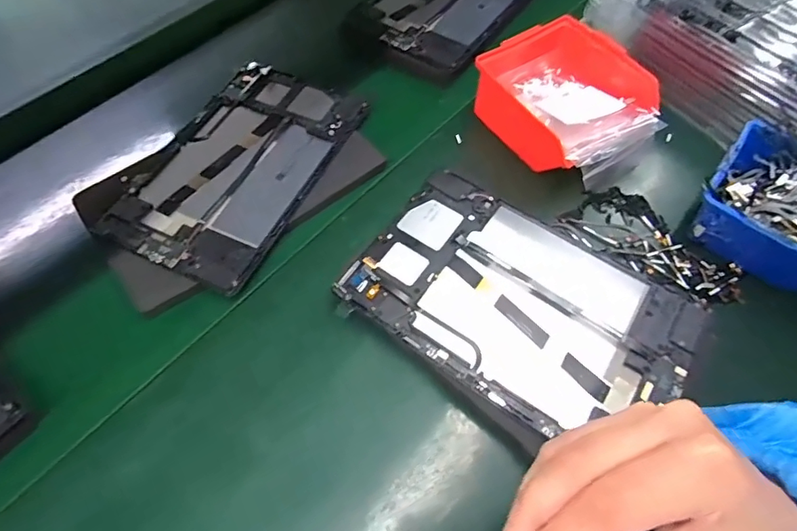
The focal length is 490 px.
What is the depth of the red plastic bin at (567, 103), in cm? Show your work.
Opposite edges: (475, 97), (661, 97)
Real span: about 17.9 cm
Span in the image = 661 - 475 = 186 px
Distance = focal length * real span / span in the image = 490 * 17.9 / 186 = 47.2 cm
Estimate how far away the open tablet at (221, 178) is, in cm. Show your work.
Opposite edges: (289, 74), (144, 261)
Real span: about 22.2 cm
Span in the image = sqrt((289 - 144)^2 + (261 - 74)^2) = 237 px
Distance = focal length * real span / span in the image = 490 * 22.2 / 237 = 45.9 cm
